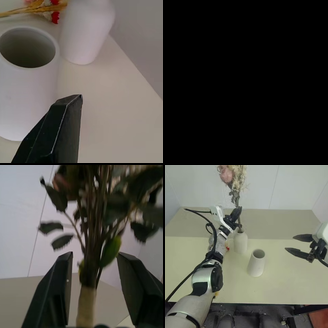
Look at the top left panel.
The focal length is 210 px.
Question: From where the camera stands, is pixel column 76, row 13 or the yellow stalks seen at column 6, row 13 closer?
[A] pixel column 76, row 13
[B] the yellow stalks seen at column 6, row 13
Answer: [A] pixel column 76, row 13

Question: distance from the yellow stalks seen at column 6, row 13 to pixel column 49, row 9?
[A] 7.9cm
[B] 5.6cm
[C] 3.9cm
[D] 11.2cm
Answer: [A] 7.9cm

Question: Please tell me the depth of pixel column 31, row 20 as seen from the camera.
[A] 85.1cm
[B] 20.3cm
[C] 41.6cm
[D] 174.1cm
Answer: [C] 41.6cm

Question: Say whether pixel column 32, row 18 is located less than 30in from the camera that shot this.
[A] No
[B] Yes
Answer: [B] Yes

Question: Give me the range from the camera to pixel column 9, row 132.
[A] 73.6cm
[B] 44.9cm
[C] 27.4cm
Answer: [C] 27.4cm

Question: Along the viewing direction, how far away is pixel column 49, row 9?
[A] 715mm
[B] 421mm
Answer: [B] 421mm

